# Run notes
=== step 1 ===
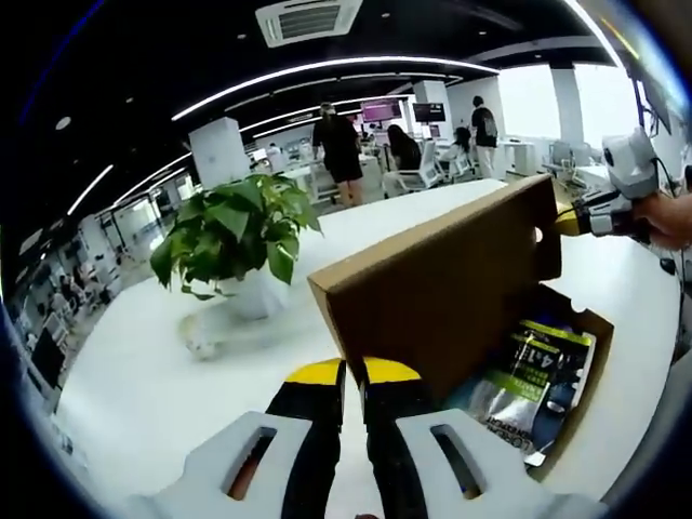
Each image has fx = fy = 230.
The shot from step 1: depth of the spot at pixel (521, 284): 8.8 in
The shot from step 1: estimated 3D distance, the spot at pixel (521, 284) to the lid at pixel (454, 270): 5.8 in
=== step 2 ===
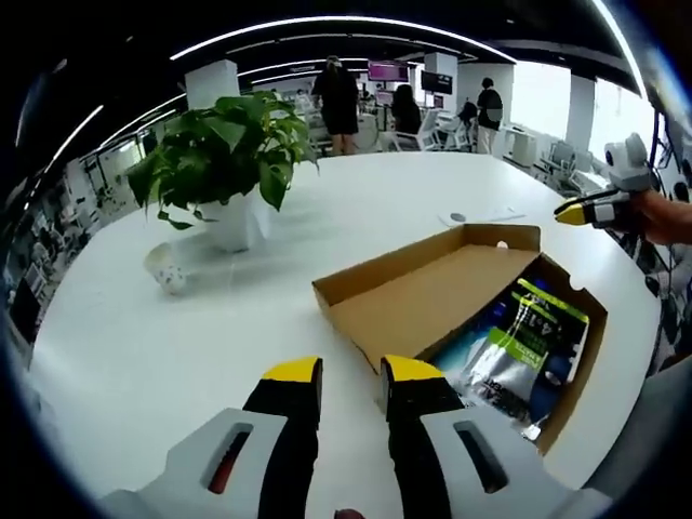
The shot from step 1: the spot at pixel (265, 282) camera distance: 17.1 in
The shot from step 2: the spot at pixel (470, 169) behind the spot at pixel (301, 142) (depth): 15.3 in
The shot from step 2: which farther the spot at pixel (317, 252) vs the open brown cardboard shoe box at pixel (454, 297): The spot at pixel (317, 252)
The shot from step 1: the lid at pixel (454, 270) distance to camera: 6.2 in
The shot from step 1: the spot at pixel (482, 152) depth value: 123.1 in
